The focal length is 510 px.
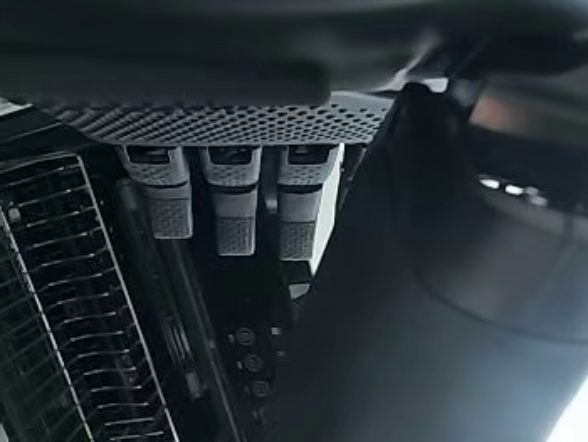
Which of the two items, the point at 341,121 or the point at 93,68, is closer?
the point at 93,68

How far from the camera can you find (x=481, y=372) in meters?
0.07

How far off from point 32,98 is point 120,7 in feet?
0.08

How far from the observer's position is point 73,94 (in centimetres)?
6.9

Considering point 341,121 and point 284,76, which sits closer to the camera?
point 284,76

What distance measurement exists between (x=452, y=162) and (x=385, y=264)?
16 mm

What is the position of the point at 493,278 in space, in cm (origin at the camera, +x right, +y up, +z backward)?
(2.4, -0.7, -6.4)

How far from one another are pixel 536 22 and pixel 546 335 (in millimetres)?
38

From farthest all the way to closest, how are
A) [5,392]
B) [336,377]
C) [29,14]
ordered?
[5,392], [336,377], [29,14]

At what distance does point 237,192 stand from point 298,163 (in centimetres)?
3.0

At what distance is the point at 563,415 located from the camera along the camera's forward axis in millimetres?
73

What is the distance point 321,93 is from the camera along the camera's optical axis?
0.07 m

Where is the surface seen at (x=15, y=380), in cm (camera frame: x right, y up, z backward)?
(-28.8, -16.5, -51.5)

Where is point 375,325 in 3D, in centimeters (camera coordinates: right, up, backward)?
(1.2, -1.5, -7.3)

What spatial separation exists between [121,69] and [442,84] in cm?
4.0

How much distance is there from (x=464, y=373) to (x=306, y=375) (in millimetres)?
25

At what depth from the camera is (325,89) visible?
6.8 cm

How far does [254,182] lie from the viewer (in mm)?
163

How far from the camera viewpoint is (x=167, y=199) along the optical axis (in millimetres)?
157

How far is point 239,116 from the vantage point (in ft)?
0.32

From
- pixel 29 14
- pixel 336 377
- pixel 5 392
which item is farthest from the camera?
pixel 5 392

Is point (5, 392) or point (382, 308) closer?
point (382, 308)

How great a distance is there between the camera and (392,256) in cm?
6.9
